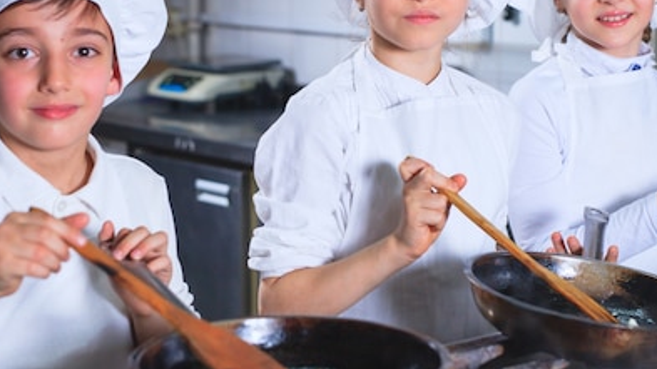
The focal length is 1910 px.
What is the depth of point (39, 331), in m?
2.027
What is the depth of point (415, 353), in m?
1.773
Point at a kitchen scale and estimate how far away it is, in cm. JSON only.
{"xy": [214, 79], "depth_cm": 394.4}
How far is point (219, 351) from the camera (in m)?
1.730
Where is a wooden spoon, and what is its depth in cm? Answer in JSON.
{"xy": [208, 338], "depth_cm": 173.1}
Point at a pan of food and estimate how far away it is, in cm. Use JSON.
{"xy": [310, 356], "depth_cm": 182.9}
